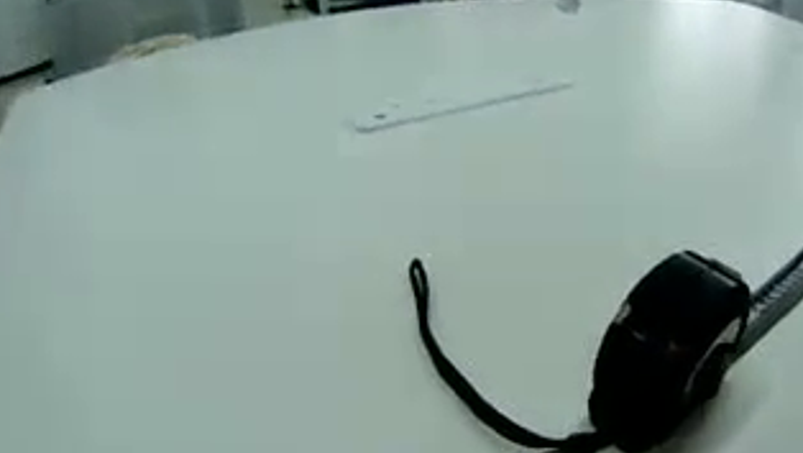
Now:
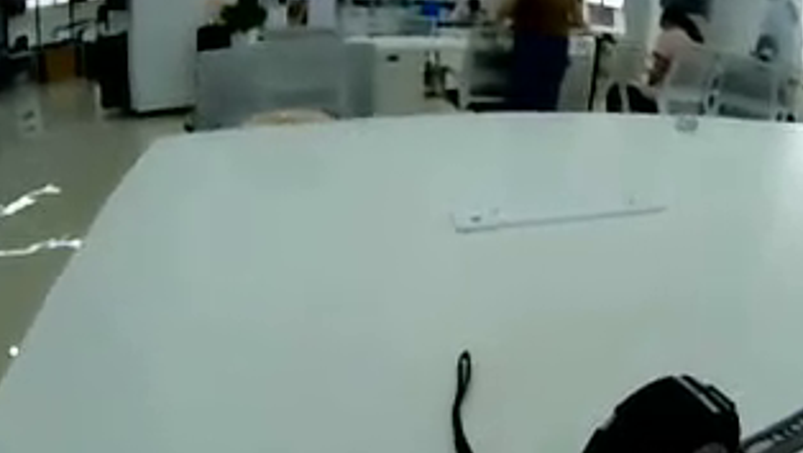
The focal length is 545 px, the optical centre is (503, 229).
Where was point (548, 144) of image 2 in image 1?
[432, 34]
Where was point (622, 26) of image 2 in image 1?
out of view
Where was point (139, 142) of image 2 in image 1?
[3, 104]
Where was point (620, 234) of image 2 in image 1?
[532, 115]
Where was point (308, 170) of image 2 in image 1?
[185, 95]
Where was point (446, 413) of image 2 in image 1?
[413, 331]
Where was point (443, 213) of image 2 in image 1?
[341, 116]
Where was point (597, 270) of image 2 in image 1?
[520, 154]
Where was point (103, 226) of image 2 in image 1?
out of view
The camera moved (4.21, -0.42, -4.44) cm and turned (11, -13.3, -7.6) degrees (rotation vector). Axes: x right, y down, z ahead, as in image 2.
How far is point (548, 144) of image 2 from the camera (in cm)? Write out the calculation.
Same point in image 1: (432, 34)
Lens distortion: too large to triangulate
Depth by eye ≈ 99.6 cm
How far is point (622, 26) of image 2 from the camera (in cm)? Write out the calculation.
Same point in image 1: out of view, so can't triangulate
Depth by eye ≈ 399.5 cm
